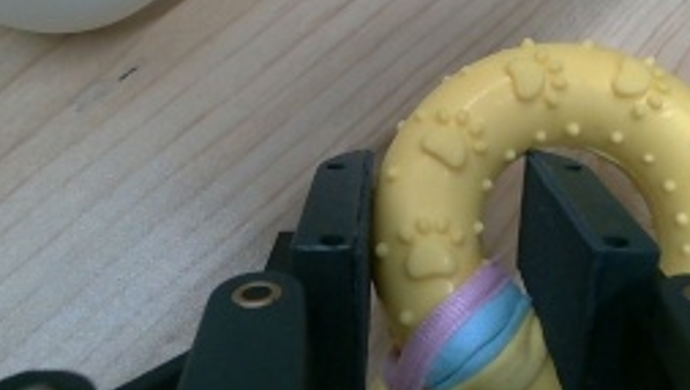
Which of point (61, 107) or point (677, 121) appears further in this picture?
point (61, 107)

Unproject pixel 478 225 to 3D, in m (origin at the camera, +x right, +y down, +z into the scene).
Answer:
(0.019, 0.004, 0.083)

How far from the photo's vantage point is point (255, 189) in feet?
0.436

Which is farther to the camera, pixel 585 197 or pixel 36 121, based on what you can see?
pixel 36 121

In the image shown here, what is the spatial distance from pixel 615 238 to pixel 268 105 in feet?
0.291

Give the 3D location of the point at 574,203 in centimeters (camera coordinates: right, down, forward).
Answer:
(3.1, 0.1, 7.8)

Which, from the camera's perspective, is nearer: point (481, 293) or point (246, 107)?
point (481, 293)

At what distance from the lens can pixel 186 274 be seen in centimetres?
12.9

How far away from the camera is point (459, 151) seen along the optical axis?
0.081 m

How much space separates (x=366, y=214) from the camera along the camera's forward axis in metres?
0.084

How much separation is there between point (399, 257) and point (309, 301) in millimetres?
13

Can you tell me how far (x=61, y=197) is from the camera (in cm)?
13.6

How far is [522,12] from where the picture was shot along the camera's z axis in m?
0.140

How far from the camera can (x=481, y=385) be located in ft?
0.243

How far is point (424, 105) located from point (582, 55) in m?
0.024

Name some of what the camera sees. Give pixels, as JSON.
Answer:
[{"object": "yellow ring toy", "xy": [628, 137]}]

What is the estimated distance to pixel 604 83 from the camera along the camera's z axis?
8.2 centimetres
